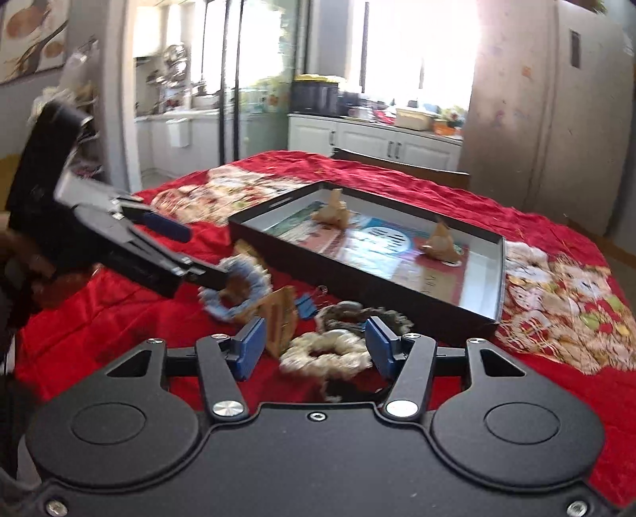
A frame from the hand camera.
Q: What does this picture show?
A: Robot grippers reach over a table with a red cloth, where scrunchies and small wooden pieces lie beside a shallow black-edged box, with a kitchen area behind.
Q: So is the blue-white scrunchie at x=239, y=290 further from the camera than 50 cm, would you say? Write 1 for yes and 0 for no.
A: 0
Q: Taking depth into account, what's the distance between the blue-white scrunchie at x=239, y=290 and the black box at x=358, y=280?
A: Approx. 11.1 cm
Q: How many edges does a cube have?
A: Twelve edges
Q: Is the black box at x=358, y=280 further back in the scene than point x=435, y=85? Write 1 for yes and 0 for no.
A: 0
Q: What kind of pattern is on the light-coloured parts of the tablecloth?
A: A floral pattern
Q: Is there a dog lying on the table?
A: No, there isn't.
